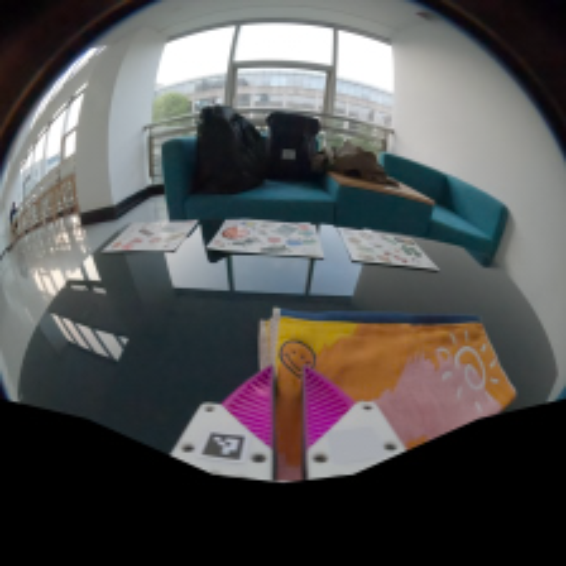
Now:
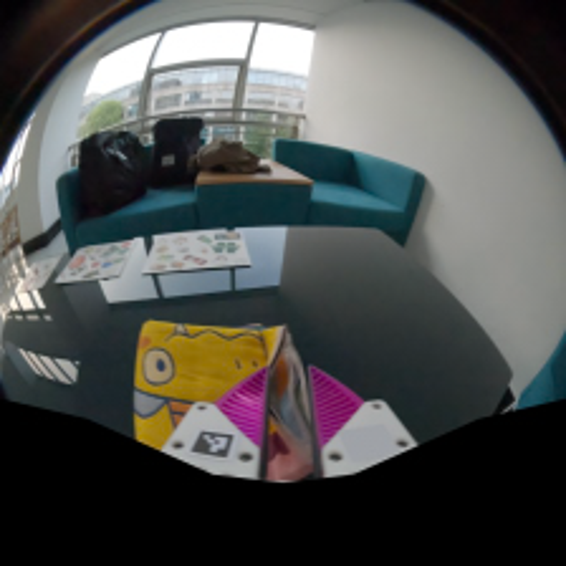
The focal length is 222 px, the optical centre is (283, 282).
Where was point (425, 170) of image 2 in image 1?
[509, 204]
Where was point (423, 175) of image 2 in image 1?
[507, 208]
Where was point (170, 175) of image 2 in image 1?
[291, 170]
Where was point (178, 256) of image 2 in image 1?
[376, 249]
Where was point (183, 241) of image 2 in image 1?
[368, 236]
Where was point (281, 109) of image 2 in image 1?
[370, 122]
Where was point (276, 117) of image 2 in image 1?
[366, 129]
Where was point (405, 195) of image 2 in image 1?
[493, 225]
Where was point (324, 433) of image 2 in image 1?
on the gripper
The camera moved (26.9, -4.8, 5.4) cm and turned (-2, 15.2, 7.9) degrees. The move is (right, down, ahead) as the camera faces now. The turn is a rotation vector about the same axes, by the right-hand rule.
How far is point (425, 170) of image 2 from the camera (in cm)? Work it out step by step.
Same point in image 1: (509, 204)
Lens distortion: too large to triangulate
Estimated depth ≈ 89.4 cm
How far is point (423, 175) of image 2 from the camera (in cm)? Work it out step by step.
Same point in image 1: (507, 208)
Lens distortion: too large to triangulate
Estimated depth ≈ 91.5 cm
